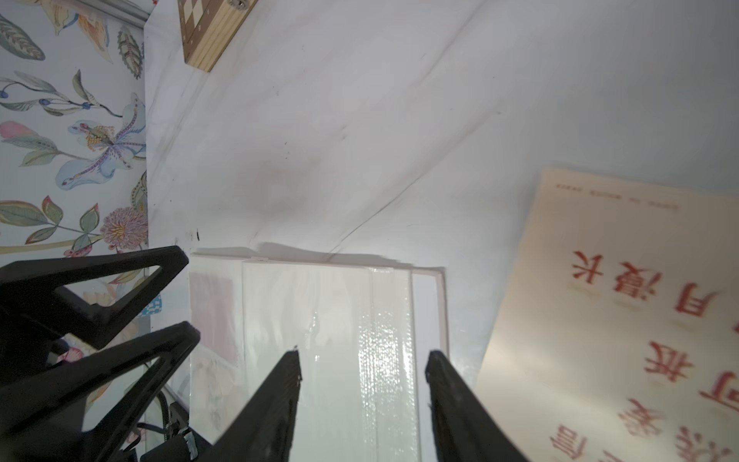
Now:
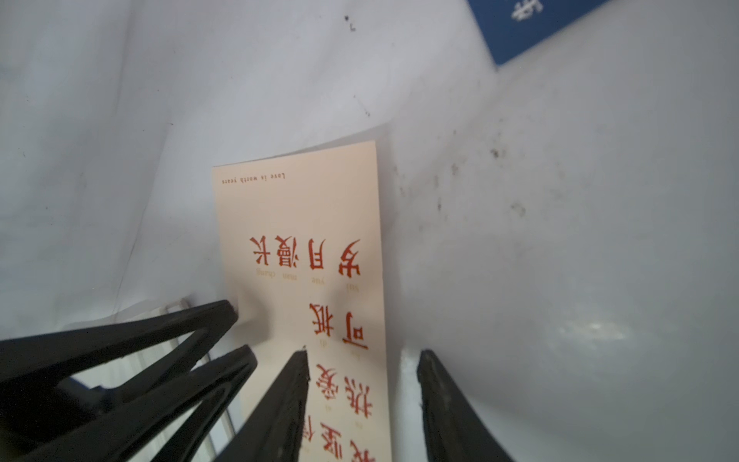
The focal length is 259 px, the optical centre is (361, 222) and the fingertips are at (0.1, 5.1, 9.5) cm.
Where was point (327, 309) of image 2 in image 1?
[685, 356]
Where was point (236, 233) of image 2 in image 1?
[552, 239]
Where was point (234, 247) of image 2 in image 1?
[543, 251]
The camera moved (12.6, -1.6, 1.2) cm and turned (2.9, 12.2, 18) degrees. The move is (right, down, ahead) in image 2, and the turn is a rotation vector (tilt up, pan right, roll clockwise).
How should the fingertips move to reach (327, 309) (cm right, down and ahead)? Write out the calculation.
Same point in image 1: (685, 356)
Lens distortion: small
Without the rotation = (685, 356) rotated by (-2.9, -12.2, -18) degrees = (596, 263)
Parallax in x = 596 − 327 = 269 px
Pixels from centre = 596 − 361 = 235 px
Depth = (focal length × move right − pixels from centre × move ahead) ÷ parallax = (259 × 12.6 − 235 × 1.2) ÷ 269 = (3263.4 − 282) ÷ 269 = 2981.4 ÷ 269 = 11.1 cm
Right of the camera ≈ -1.4 cm
Down from the camera ≈ 3.5 cm
From the fingertips = (right, down, depth) − fingertips = (-1.4, 3.5, 11.1) − (0.1, 5.1, 9.5) = (-1.5, -1.6, 1.6) cm
If I closed now, would that point be between the fingertips? no
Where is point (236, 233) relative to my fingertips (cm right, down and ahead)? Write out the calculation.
Same point in image 1: (552, 239)
Lens distortion: small
Without the rotation = (552, 239) rotated by (-2.9, -12.2, -18) degrees = (476, 204)
Parallax in x = 476 − 236 = 240 px
Pixels from centre = 476 − 361 = 115 px
Depth = (focal length × move right − pixels from centre × move ahead) ÷ parallax = (259 × 12.6 − 115 × 1.2) ÷ 240 = (3263.4 − 138) ÷ 240 = 3125.4 ÷ 240 = 13.0 cm
Right of the camera = (x − centre x) × depth ÷ focal length = (236 − 361) × 13.0 ÷ 259 = -6.3 cm
Down from the camera = (y − centre y) × depth ÷ focal length = (233 − 222) × 13.0 ÷ 259 = 0.6 cm
From the fingertips = (right, down, depth) − fingertips = (-6.3, 0.6, 13.0) − (0.1, 5.1, 9.5) = (-6.4, -4.5, 3.5) cm
If I closed now, would that point be between the fingertips? no
